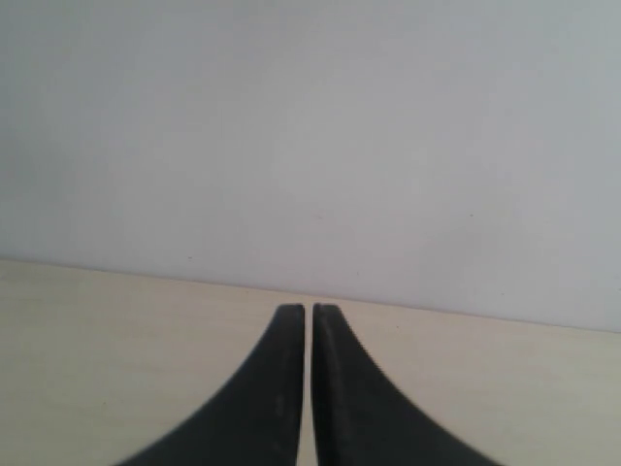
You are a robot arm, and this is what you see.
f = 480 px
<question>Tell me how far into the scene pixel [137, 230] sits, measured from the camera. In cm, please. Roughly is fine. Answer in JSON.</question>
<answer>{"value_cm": 65}</answer>
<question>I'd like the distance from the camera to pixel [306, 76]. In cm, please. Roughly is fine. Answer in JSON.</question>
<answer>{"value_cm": 61}</answer>
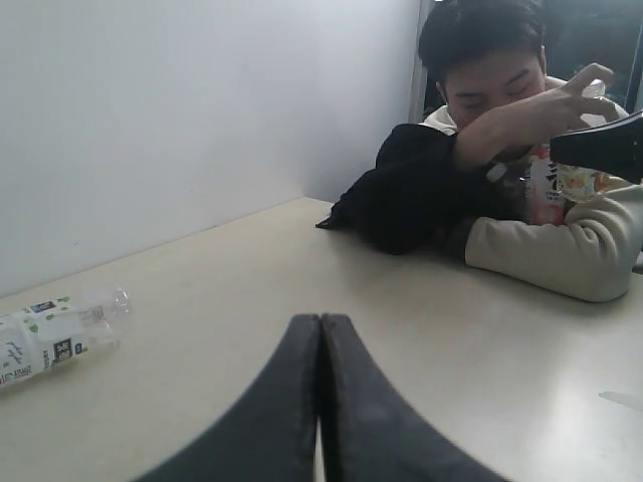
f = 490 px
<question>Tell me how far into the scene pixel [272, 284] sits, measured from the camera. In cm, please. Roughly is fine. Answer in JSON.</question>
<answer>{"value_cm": 70}</answer>
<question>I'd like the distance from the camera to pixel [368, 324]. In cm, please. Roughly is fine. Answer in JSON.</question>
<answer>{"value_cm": 60}</answer>
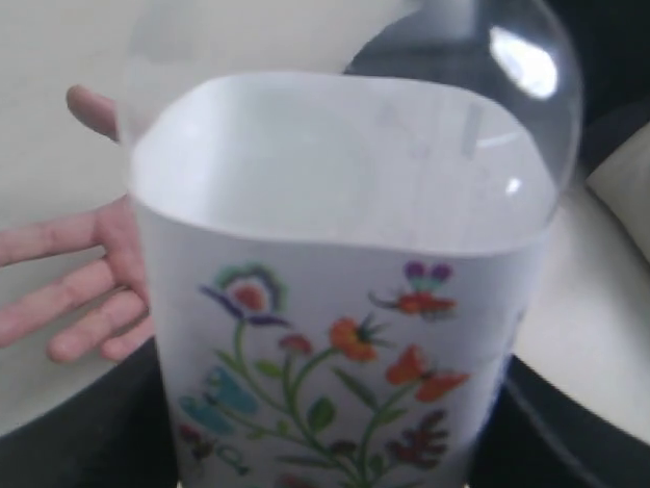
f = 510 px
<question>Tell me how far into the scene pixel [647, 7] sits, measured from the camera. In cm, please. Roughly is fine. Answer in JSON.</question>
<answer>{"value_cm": 39}</answer>
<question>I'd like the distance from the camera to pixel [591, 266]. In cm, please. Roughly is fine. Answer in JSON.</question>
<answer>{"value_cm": 44}</answer>
